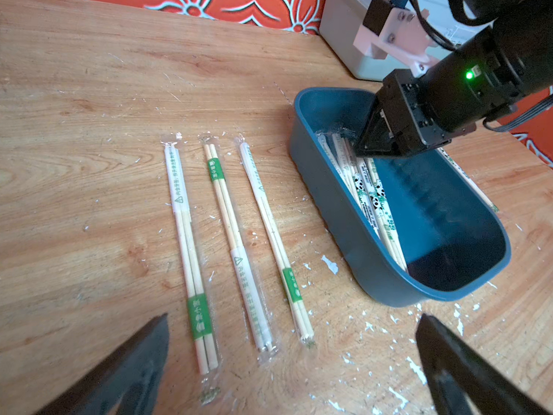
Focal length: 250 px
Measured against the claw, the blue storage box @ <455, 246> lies right.
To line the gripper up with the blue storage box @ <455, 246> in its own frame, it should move 19.1 centimetres right and 9.7 centimetres down.
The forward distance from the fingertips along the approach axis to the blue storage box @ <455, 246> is 16.3 centimetres.
